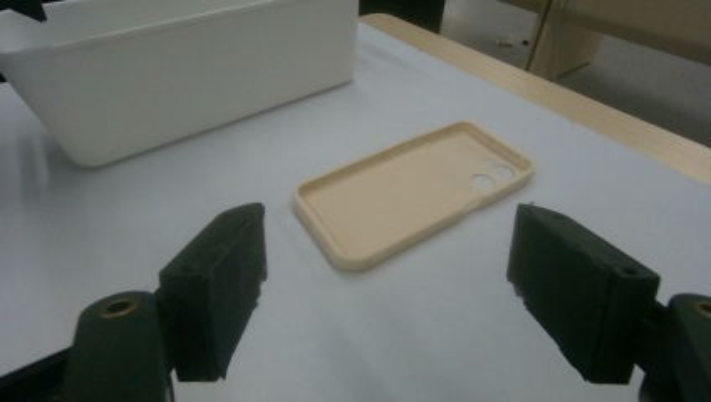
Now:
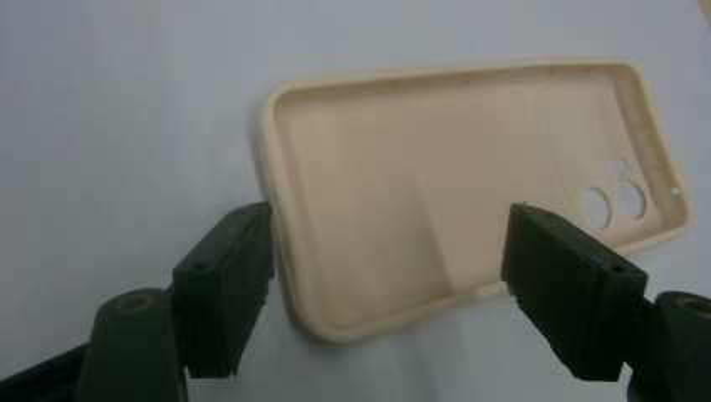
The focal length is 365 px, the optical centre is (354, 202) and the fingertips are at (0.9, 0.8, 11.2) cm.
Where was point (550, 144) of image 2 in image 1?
[442, 166]
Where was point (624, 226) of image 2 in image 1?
[505, 184]
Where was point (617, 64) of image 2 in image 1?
[458, 123]
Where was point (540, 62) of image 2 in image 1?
[417, 136]
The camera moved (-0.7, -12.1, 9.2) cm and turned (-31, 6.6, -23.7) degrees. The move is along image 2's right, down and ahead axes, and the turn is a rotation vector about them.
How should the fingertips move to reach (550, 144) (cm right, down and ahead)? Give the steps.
In image 1: (442, 166)
Lens distortion: small
Without the rotation = (442, 166) rotated by (31, -6.6, 23.7) degrees = (465, -17)
Parallax in y = -17 - 144 = -161 px
Pixels from centre = -17 - 202 = -219 px
Depth = (focal length * move down - pixels from centre * move ahead) / parallax = (365 * (-12.1) - (-219) * 9.2) / (-161) = (-4416.5 - (-2014.8)) / (-161) = -2401.7 / (-161) = 14.9 cm
Right of the camera = (x - centre x) * depth / focal length = (550 - 354) * 14.9 / 365 = 8.0 cm
Down from the camera = (y - centre y) * depth / focal length = (144 - 202) * 14.9 / 365 = -2.4 cm
From the fingertips = (right, down, depth) - fingertips = (8.0, -2.4, 14.9) - (0.9, 0.8, 11.2) = (7.1, -3.2, 3.7) cm
If I closed now, would that point be between the fingertips? no
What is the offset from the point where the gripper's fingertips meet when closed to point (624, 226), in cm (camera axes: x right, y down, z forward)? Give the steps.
In image 1: (505, 184)
Lens distortion: small
Without the rotation = (505, 184) rotated by (31, -6.6, 23.7) degrees = (513, 37)
Parallax in y = 37 - 226 = -189 px
Pixels from centre = 37 - 202 = -165 px
Depth = (focal length * move down - pixels from centre * move ahead) / parallax = (365 * (-12.1) - (-165) * 9.2) / (-189) = (-4416.5 - (-1518)) / (-189) = -2898.5 / (-189) = 15.3 cm
Right of the camera: about 11.5 cm
Down from the camera: about 1.1 cm
From the fingertips = (right, down, depth) - fingertips = (11.5, 1.1, 15.3) - (0.9, 0.8, 11.2) = (10.6, 0.3, 4.1) cm
If I closed now, would that point be between the fingertips? no
